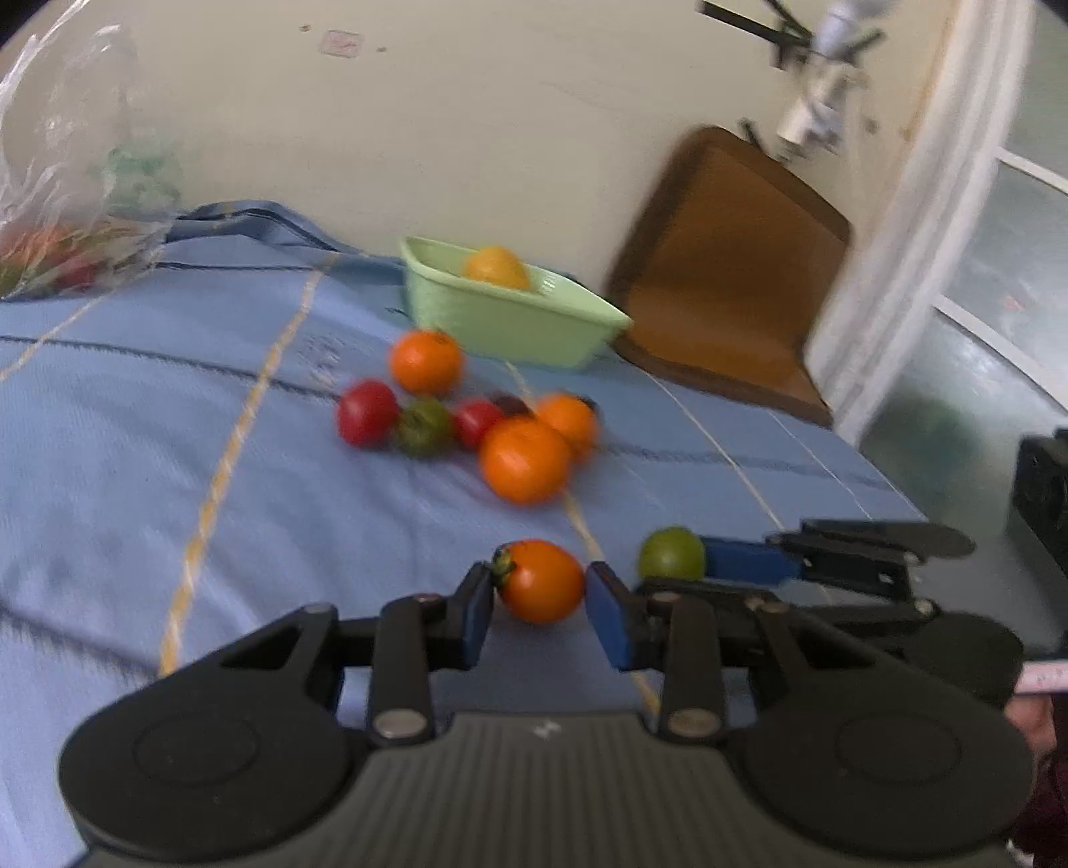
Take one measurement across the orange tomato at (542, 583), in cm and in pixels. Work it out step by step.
Actual size ≈ 2.6 cm
Edge pixels: (531, 540), (552, 623)
Apparent size = sqrt((552 - 531)^2 + (623 - 540)^2) = 86 px
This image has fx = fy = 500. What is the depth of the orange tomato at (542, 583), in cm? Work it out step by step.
Depth = focal length * actual size / apparent size = 500 * 2.6 / 86 = 15.1 cm
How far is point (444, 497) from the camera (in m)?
0.206
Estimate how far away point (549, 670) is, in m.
0.156
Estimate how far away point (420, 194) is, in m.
0.411
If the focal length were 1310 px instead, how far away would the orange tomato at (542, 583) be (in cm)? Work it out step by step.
Depth = focal length * actual size / apparent size = 1310 * 2.6 / 86 = 39.6 cm
